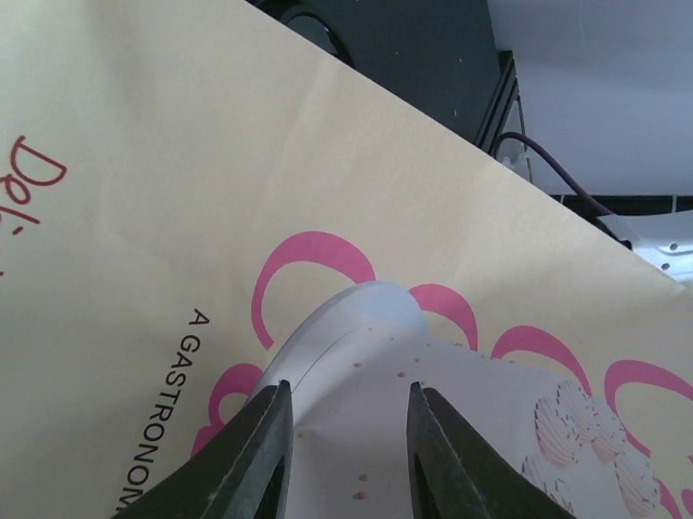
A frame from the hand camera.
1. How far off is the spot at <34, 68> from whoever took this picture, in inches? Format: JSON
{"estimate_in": 5.6}
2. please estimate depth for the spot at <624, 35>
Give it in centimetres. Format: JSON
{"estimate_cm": 52.0}
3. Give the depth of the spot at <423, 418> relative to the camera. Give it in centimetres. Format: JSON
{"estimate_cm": 8.4}
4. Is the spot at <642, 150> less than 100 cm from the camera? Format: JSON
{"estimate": true}
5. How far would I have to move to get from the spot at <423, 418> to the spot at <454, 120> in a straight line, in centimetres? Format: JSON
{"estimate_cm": 41.4}
